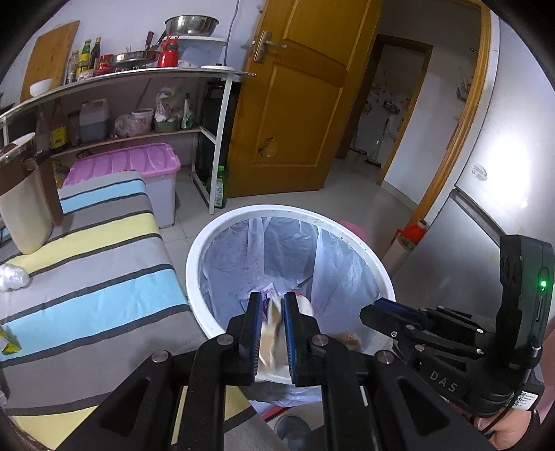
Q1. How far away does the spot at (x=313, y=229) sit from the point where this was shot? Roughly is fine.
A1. Looks like 33 cm.

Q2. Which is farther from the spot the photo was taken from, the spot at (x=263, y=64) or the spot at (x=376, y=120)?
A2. The spot at (x=376, y=120), by depth.

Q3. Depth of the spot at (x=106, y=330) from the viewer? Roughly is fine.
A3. Depth: 13 cm.

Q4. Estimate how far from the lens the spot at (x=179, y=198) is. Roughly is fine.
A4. It's 114 cm away.

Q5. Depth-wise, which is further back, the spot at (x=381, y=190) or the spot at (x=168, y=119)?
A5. The spot at (x=381, y=190) is further.

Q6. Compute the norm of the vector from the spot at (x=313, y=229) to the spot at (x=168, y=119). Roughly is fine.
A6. I get 99 cm.

